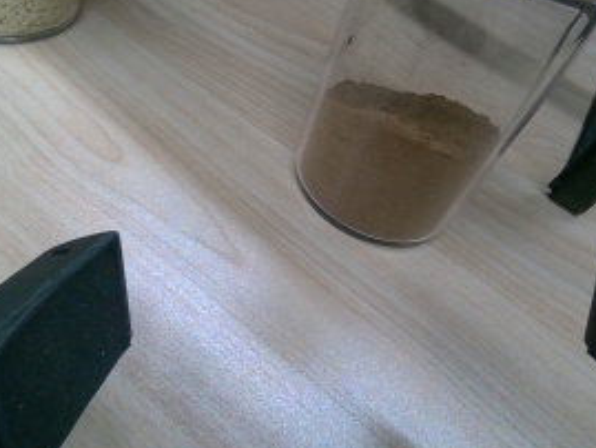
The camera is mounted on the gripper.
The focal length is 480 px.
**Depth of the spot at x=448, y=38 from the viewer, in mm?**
It's roughly 105mm from the lens.

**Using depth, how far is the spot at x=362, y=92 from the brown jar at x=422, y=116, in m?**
It's about 0.017m.

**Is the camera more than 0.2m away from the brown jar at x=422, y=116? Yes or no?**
No.

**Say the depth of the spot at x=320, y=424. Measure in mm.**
That's 111mm.

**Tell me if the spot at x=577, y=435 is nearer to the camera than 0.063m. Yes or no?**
No.

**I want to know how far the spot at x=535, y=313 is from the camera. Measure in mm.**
The spot at x=535, y=313 sits about 150mm away.

